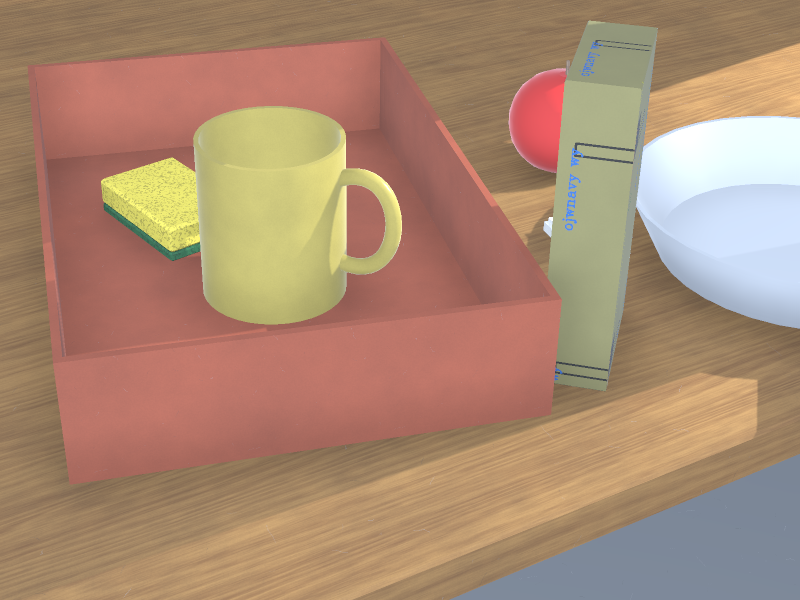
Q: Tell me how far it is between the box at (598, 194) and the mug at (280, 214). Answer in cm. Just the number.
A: 18.6
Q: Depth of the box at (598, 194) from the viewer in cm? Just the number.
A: 72.2
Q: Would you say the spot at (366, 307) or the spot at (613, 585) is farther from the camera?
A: spot at (613, 585)
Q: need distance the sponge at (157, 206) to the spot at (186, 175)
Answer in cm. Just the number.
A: 4.7
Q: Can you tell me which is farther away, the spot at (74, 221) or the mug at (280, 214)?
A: spot at (74, 221)
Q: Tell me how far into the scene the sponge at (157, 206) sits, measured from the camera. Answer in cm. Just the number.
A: 90.5
